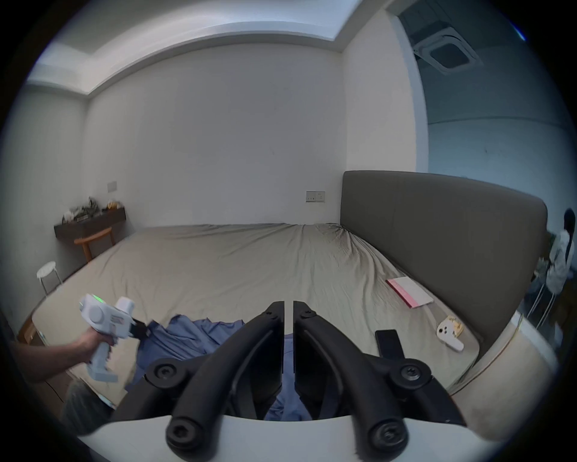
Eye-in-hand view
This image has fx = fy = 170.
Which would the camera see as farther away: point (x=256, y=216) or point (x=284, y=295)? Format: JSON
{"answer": "point (x=256, y=216)"}
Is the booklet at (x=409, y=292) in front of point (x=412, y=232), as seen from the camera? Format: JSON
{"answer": true}
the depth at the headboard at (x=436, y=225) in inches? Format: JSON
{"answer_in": 21.2}
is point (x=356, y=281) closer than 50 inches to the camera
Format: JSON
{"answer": true}
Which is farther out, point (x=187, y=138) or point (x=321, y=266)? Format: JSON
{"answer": "point (x=187, y=138)"}
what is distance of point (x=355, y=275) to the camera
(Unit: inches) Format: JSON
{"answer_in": 29.6}
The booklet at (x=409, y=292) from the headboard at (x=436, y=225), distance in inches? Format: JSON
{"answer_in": 12.1}
